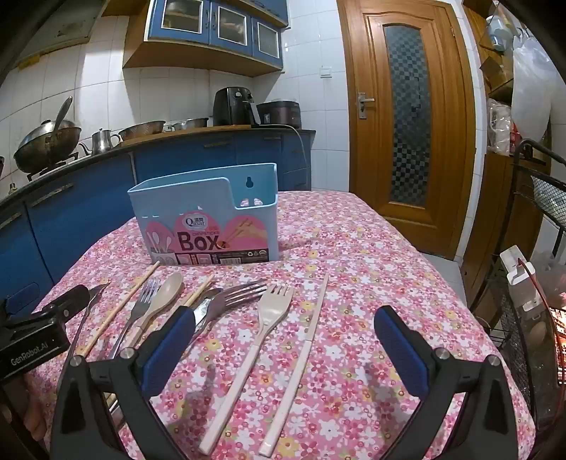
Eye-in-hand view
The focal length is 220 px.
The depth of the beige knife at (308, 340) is 15 cm.
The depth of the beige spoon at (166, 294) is 19 cm.
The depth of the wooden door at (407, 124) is 103 cm.
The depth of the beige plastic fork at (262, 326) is 17 cm.
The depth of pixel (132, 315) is 17 cm.
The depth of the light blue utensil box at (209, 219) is 23 cm.
